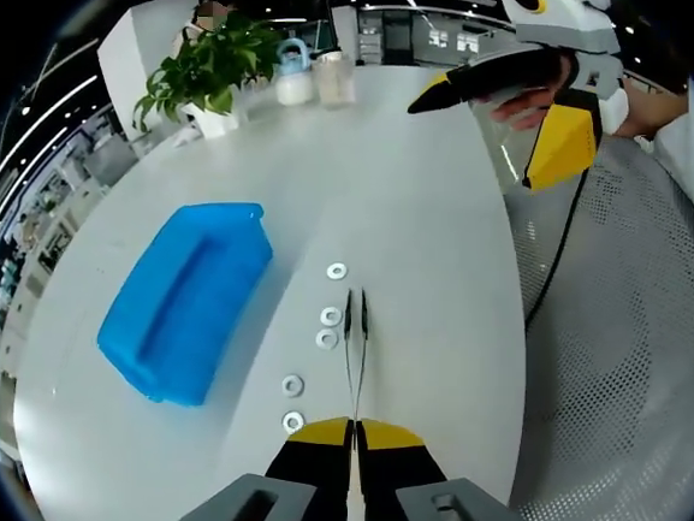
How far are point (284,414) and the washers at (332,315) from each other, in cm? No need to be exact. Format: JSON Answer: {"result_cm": 8}
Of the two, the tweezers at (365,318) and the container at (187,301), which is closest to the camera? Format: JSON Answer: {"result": "tweezers"}
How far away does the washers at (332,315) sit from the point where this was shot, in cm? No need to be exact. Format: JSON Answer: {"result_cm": 19}
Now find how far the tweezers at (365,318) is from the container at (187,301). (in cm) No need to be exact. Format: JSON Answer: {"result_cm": 18}
